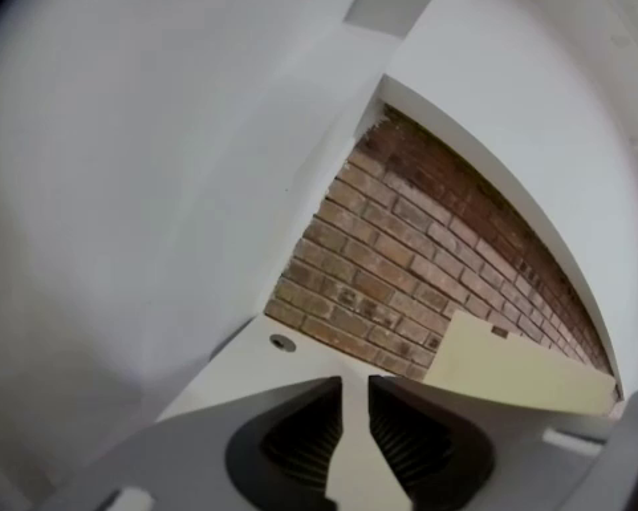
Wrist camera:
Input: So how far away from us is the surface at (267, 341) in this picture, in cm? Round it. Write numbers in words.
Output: Forty-two centimetres.
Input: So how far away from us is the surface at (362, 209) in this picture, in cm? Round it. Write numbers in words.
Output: Fifty-three centimetres.
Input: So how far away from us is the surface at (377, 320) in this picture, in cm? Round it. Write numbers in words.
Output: Fifty-three centimetres.
